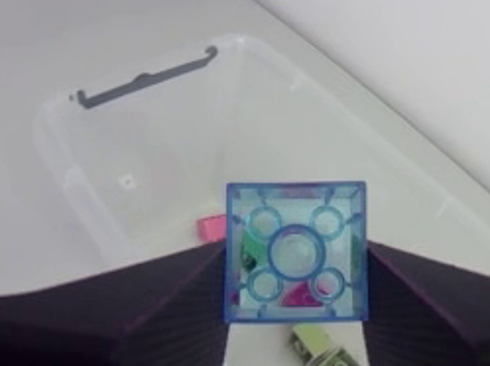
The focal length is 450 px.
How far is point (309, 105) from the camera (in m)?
0.33
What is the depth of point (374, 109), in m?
0.63
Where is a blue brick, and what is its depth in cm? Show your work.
Location: (296, 252)
Opposite edges: (296, 183), (296, 321)
Span in the image = 321 - 183 = 138 px
Actual span ~ 3.2 cm
Distance = focal length * actual span / span in the image = 450 * 3.2 / 138 = 10.4 cm
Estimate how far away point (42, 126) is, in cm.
24.6
